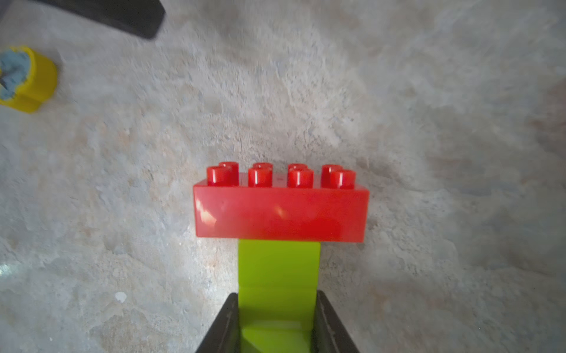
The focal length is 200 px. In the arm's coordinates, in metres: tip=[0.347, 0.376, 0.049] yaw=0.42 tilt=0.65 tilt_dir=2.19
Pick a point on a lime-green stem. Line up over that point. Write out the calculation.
Lime-green stem: at (279, 266)
Spot straight below the gripper: (275, 299)
Offset right in the image: about 0.004 m
Offset up in the image: about 0.018 m
Image right, in the arm's axes = (cos(yaw), sin(yaw)) = (cos(0.42), sin(0.42)) = (0.913, 0.408)
Image up, in the arm's axes = (-sin(yaw), cos(yaw)) = (-0.408, 0.913)
Move = offset right * image right + offset up * image up = 0.004 * (0.913, 0.408) + 0.018 * (-0.408, 0.913) = (-0.004, 0.018) m
Goal = tip + move = (0.347, 0.376) + (-0.004, 0.018) = (0.343, 0.394) m
Distance to move = sqrt((-0.004)^2 + 0.018^2) = 0.018 m
Lined up before moving (within 0.02 m)? 0.018 < 0.02, so yes
